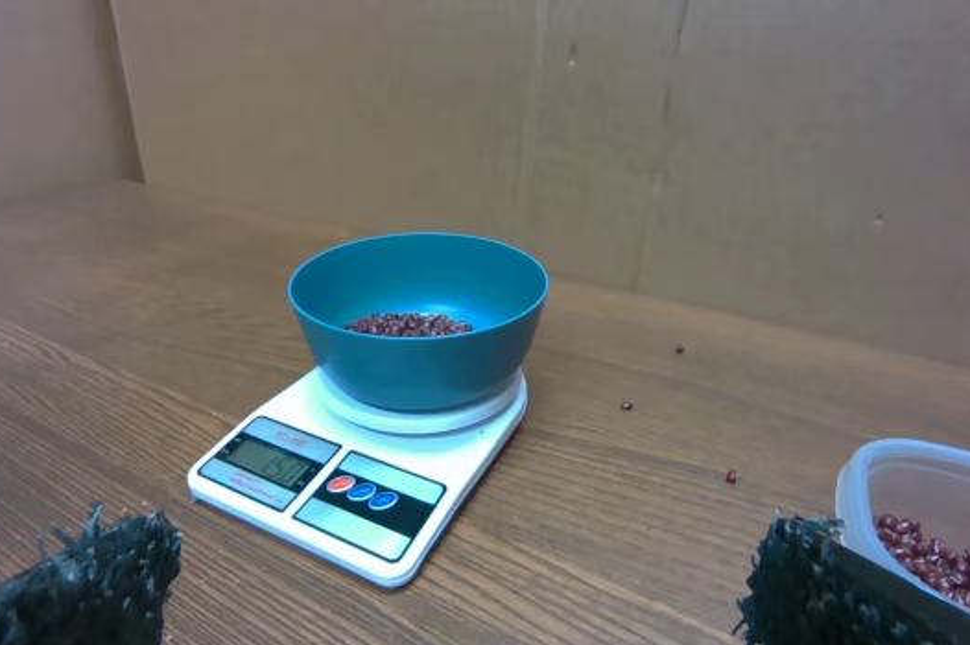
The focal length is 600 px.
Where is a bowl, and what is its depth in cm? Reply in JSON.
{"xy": [465, 277], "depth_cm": 46.7}
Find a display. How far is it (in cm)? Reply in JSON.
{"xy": [257, 457], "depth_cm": 36.3}
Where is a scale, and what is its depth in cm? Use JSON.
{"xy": [351, 476], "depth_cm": 34.7}
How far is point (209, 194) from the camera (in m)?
0.919
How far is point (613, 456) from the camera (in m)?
0.399
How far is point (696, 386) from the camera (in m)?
0.479
